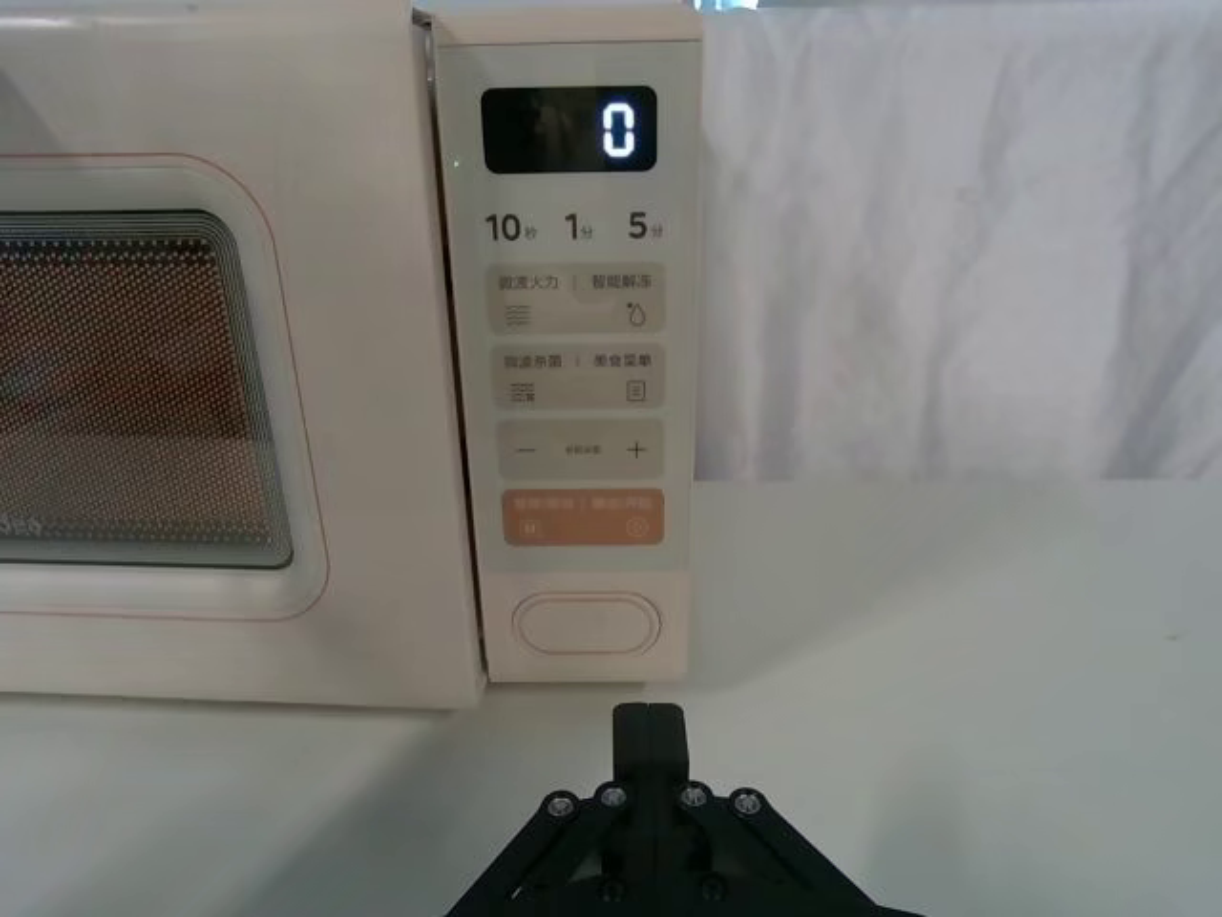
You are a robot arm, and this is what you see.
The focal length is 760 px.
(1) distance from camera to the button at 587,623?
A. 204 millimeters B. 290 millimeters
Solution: B
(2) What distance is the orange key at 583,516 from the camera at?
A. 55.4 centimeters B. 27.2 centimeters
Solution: B
